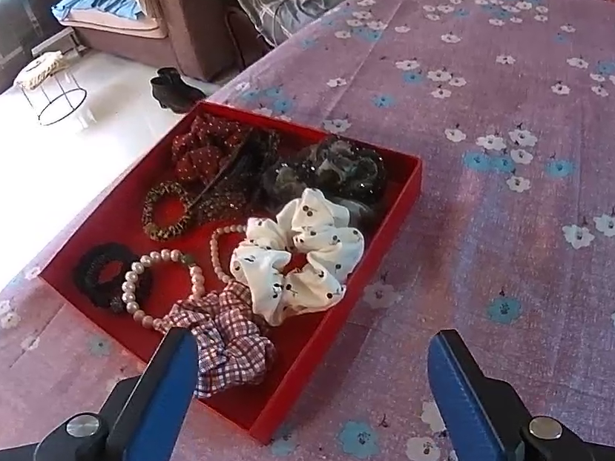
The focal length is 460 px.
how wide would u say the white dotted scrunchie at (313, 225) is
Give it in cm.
I'd say 7.4cm.

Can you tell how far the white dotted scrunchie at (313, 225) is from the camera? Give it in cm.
Approximately 29.1cm.

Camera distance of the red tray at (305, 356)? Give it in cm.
It's about 26.3cm away.

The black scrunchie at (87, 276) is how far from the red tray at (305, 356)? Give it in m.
Roughly 0.207m.

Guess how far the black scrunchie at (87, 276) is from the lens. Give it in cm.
About 34.9cm.

